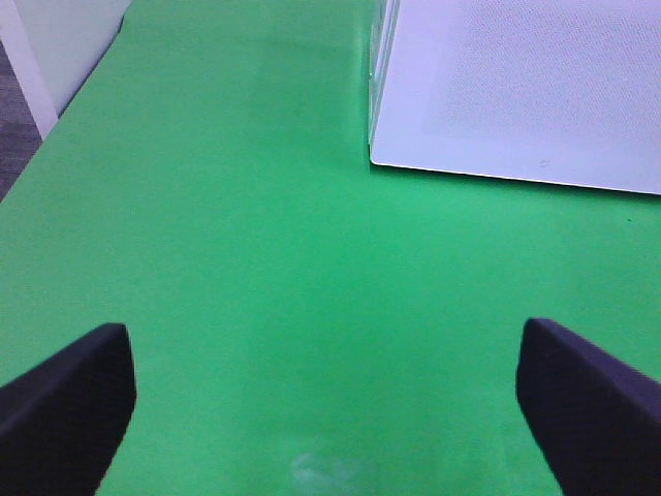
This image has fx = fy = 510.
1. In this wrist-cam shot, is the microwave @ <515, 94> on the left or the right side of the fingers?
right
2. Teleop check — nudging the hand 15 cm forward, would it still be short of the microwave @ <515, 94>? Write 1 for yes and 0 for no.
1
